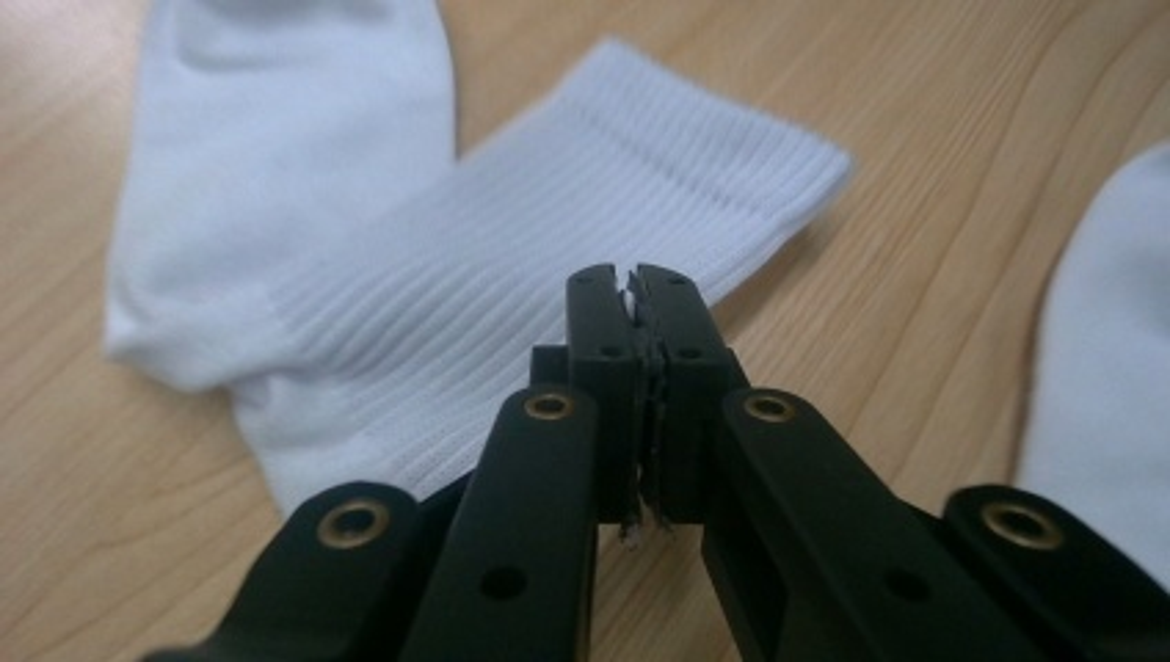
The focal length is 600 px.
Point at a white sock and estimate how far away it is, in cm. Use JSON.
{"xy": [368, 359], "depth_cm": 10.4}
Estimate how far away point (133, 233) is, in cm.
13.5
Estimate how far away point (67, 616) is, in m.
0.108
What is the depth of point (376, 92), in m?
0.154
